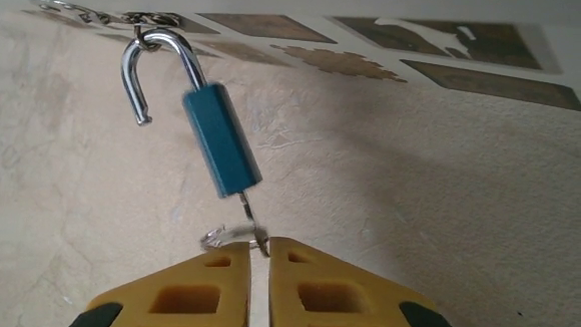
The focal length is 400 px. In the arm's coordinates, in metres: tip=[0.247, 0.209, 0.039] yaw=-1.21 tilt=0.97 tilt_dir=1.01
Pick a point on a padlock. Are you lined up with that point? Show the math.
Padlock: at (223, 139)
Where the gripper would land if it went straight down: (329, 250)
Error right in the picture ≈ 0.005 m (measured parallel to the ground, though from here the point appears left of the landing spot)
Error up in the picture ≈ 0.025 m
Picture right, in the arm's axes = (cos(yaw), sin(yaw)) = (cos(-1.21), sin(-1.21)) = (0.353, -0.936)
Picture up, in the arm's axes = (-sin(yaw), cos(yaw)) = (0.936, 0.353)
Move = error right * picture right + error up * picture up = 0.005 * (0.353, -0.936) + 0.025 * (0.936, 0.353) = (0.025, 0.004) m
New position = tip + move = (0.247, 0.209) + (0.025, 0.004) = (0.272, 0.213) m
Length of the move = sqrt(0.025^2 + 0.004^2) = 0.025 m
Lined up (within 0.02 m)? 0.025 >= 0.02, so no
